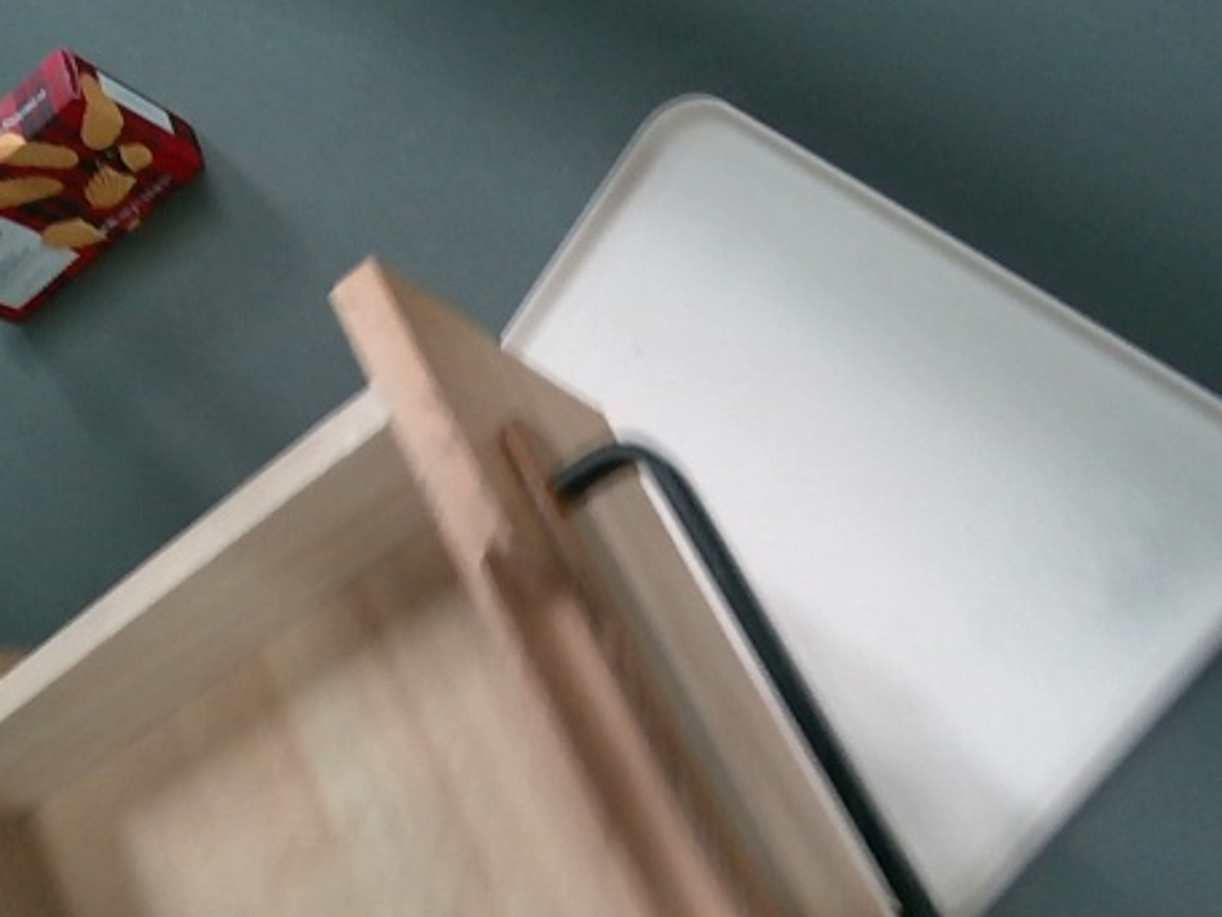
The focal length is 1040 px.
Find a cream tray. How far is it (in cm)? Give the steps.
Position in the image: (944, 508)
Opposite edges: (587, 206), (1155, 717)
Size in the image = √((1155 - 587)² + (717 - 206)²) = 764 px
Physical size ≈ 38.3 cm
Distance from the camera = focal length · physical size / size in the image = 1040 · 38.3 / 764 = 52.1 cm
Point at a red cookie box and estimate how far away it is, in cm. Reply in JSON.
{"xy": [33, 183], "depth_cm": 63.6}
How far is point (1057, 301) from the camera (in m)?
0.477
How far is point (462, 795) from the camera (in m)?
0.316
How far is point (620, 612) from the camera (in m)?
0.216
